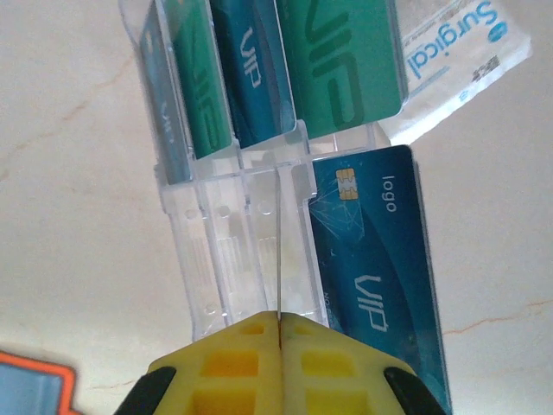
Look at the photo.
> How far away does the spot at pixel (62, 395) sit from the point where this was shot? Tell me briefly.
It's 22.4 centimeters away.
> How far away does the spot at pixel (523, 24) sit from the point where this was shot? Tell me briefly.
It's 20.2 centimeters away.
> How far away does the spot at pixel (329, 336) sit from the point where this was shot? Tell me briefly.
It's 7.5 centimeters away.
> How far away does the spot at pixel (539, 321) sit from the point where this was shot? Tell me briefly.
It's 22.2 centimeters away.
> How far away does the spot at pixel (539, 215) sit from the point where this was shot? Tell me briefly.
It's 21.5 centimeters away.
> How far away does the spot at pixel (405, 275) sit from the point where this was shot? Tell me briefly.
It's 10.9 centimeters away.
